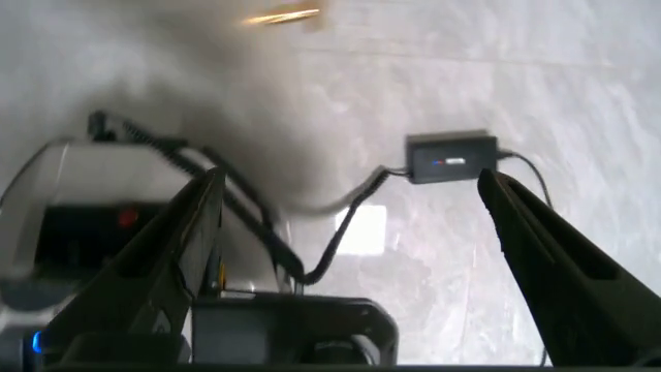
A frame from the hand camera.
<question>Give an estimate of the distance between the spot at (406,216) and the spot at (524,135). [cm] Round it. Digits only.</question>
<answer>35</answer>
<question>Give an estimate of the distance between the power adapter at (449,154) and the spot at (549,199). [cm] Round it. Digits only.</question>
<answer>32</answer>
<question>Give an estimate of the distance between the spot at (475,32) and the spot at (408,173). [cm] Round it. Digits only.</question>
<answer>36</answer>
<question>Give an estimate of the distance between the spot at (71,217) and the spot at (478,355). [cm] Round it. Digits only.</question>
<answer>104</answer>
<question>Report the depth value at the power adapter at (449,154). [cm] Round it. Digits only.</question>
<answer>78</answer>
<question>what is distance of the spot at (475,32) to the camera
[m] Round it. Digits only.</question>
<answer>0.78</answer>
